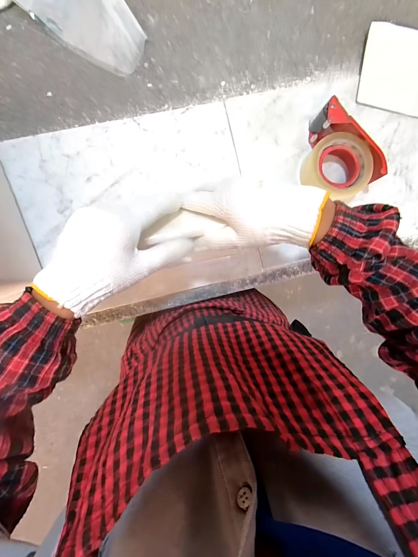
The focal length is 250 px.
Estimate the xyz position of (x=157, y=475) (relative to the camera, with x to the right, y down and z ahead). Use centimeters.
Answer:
(-3.2, 12.2, 15.5)

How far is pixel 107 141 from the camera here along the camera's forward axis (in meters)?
0.418

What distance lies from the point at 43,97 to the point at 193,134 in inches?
10.13

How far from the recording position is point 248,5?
0.460m

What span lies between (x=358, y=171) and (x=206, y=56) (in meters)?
0.338

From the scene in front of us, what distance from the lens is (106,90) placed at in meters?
0.434

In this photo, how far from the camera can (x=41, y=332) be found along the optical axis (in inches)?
8.52

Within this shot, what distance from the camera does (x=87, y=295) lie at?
0.228 meters

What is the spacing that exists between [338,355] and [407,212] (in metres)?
1.056

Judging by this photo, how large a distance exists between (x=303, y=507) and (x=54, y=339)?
0.729 feet

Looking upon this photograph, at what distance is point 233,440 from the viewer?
0.173 m

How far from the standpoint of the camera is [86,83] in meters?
0.431

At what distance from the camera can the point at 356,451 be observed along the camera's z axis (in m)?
0.151

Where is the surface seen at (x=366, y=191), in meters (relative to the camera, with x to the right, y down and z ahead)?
(0.287, -0.159, 0.453)

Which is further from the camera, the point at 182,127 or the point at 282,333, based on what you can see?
the point at 182,127

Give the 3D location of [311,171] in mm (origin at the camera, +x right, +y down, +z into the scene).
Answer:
(170, -177, 412)

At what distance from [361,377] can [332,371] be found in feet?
4.221

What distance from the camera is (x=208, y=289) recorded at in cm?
43.4

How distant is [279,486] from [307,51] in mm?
655

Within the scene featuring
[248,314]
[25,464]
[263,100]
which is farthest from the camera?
[263,100]

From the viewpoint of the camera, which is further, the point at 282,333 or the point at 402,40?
the point at 402,40

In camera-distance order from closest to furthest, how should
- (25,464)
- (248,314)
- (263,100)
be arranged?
(25,464) → (248,314) → (263,100)
